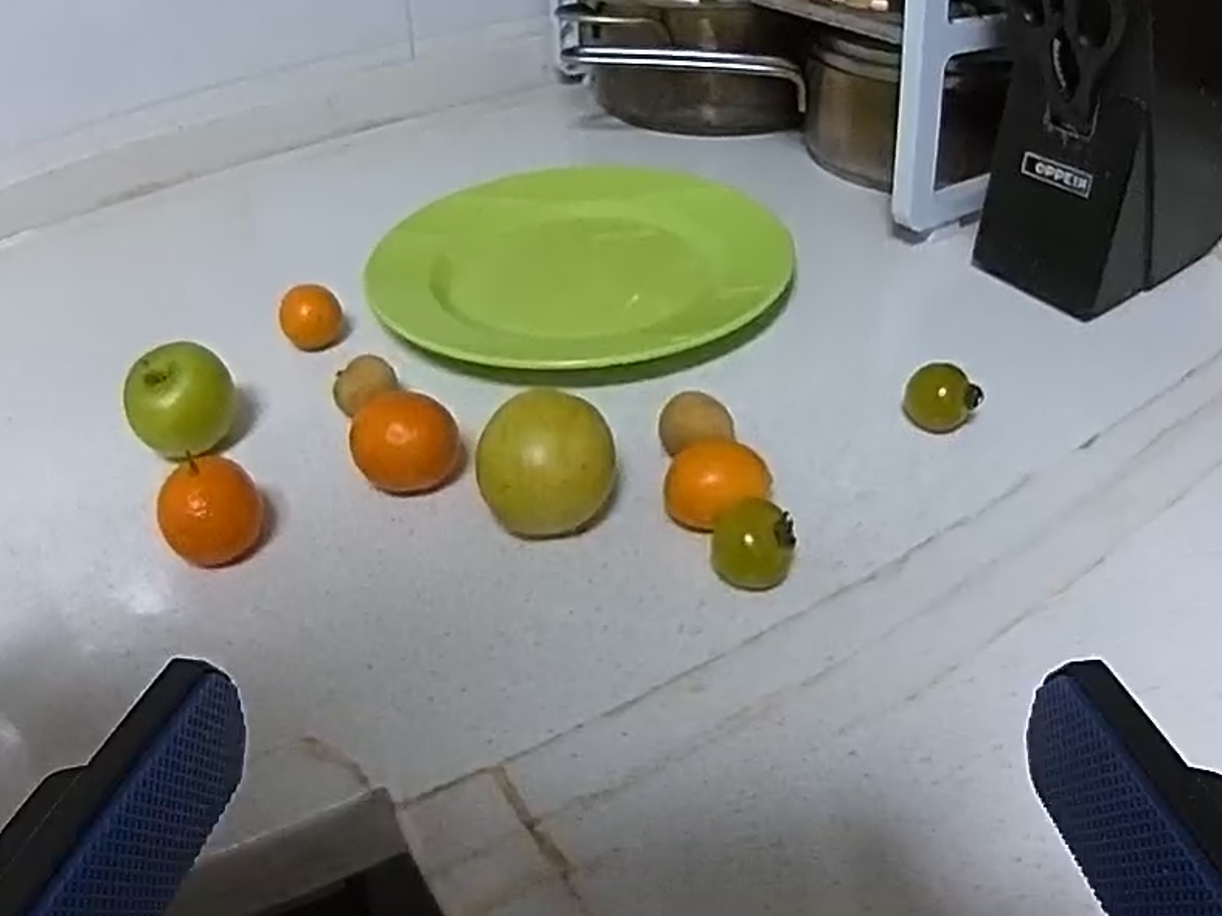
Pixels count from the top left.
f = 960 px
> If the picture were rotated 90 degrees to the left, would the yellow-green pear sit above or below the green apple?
above
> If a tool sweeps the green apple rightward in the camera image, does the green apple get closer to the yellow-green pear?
yes
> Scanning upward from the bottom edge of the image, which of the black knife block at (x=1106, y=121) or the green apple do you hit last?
the black knife block
